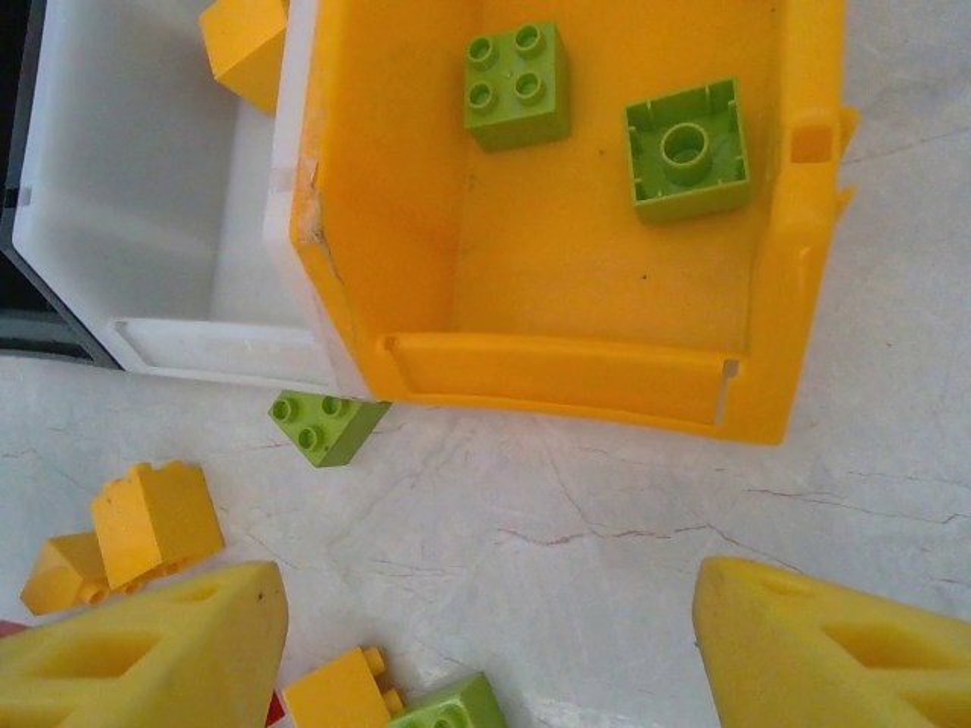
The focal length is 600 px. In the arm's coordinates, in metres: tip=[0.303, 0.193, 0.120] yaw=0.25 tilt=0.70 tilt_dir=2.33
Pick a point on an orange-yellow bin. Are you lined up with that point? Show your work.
Orange-yellow bin: at (483, 279)
Where the gripper would land, going straight down: (615, 517)
Error right in the picture ≈ -0.042 m
Error up in the picture ≈ 0.082 m
Picture right, in the arm's axes = (cos(yaw), sin(yaw)) = (cos(0.25), sin(0.25)) = (0.969, 0.247)
Picture up, in the arm's axes = (-sin(yaw), cos(yaw)) = (-0.247, 0.969)
Move = error right × picture right + error up × picture up = -0.042 × (0.969, 0.247) + 0.082 × (-0.247, 0.969) = (-0.061, 0.069) m
New position = tip + move = (0.303, 0.193) + (-0.061, 0.069) = (0.242, 0.262) m
Length of the move = √((-0.061)² + 0.069²) = 0.092 m
Lined up (within 0.02 m)? 0.092 ≥ 0.02, so no
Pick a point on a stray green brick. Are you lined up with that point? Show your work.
Stray green brick: at (328, 428)
Where the gripper would land, going straight down: (615, 517)
Error right in the picture ≈ -0.099 m
Error up in the picture ≈ 0.030 m
Picture right, in the arm's axes = (cos(yaw), sin(yaw)) = (cos(0.25), sin(0.25)) = (0.969, 0.247)
Picture up, in the arm's axes = (-sin(yaw), cos(yaw)) = (-0.247, 0.969)
Move = error right × picture right + error up × picture up = -0.099 × (0.969, 0.247) + 0.030 × (-0.247, 0.969) = (-0.103, 0.005) m
New position = tip + move = (0.303, 0.193) + (-0.103, 0.005) = (0.200, 0.198) m
Length of the move = √((-0.103)² + 0.005²) = 0.103 m
Lined up (within 0.02 m)? 0.103 ≥ 0.02, so no
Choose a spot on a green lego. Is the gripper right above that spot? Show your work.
Green lego: at (686, 137)
Where the gripper would land, going straight down: (615, 517)
Error right in the picture ≈ 0.029 m
Error up in the picture ≈ 0.111 m
Picture right, in the arm's axes = (cos(yaw), sin(yaw)) = (cos(0.25), sin(0.25)) = (0.969, 0.247)
Picture up, in the arm's axes = (-sin(yaw), cos(yaw)) = (-0.247, 0.969)
Move = error right × picture right + error up × picture up = 0.029 × (0.969, 0.247) + 0.111 × (-0.247, 0.969) = (0.001, 0.115) m
New position = tip + move = (0.303, 0.193) + (0.001, 0.115) = (0.304, 0.308) m
Length of the move = √(0.001² + 0.115²) = 0.115 m
Lined up (within 0.02 m)? 0.115 ≥ 0.02, so no
